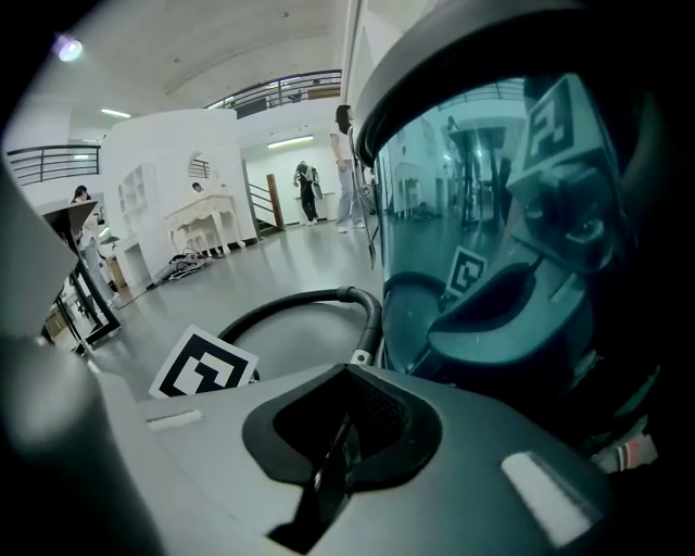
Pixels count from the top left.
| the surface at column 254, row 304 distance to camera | 2 feet |
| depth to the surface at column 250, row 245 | 7 feet |
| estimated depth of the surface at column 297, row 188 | 14 feet |
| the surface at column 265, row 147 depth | 12 feet |
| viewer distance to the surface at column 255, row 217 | 7 feet |
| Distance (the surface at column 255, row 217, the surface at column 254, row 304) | 7 feet |
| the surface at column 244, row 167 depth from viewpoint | 6 feet |
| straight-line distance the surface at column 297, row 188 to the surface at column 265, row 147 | 5 feet |
